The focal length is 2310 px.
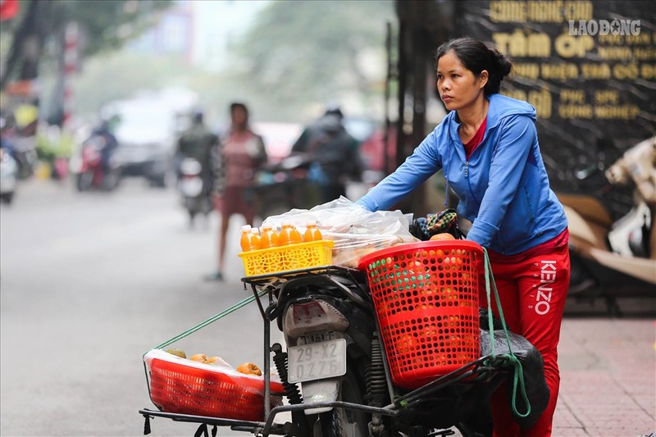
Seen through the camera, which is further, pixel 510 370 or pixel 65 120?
pixel 65 120

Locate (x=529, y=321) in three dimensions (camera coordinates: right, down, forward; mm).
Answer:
(776, 398, 8906)

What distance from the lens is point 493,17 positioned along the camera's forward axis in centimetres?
1855

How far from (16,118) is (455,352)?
5640cm

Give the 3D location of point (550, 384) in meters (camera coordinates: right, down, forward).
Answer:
(0.86, 0.64, 8.87)

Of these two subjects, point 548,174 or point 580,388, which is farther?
point 548,174

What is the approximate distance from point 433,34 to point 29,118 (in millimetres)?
43030

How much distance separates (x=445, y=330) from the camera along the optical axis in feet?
25.4

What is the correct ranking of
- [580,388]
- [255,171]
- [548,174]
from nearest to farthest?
[580,388] < [548,174] < [255,171]

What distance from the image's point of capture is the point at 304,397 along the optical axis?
8234 millimetres

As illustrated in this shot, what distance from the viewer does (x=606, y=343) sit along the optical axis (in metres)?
16.5

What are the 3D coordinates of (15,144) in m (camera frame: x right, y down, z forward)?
(-7.40, -1.75, 54.78)

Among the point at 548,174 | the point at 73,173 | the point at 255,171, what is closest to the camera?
the point at 548,174

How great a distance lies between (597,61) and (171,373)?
35.8ft

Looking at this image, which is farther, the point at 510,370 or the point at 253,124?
the point at 253,124

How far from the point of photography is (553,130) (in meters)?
18.7

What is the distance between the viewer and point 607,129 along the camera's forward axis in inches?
738

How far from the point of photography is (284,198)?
91.6ft

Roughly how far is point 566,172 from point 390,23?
5.02 meters

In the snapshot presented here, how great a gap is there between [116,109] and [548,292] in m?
70.7

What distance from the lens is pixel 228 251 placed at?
32344mm

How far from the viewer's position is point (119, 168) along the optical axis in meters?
64.9

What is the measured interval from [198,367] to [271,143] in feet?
193
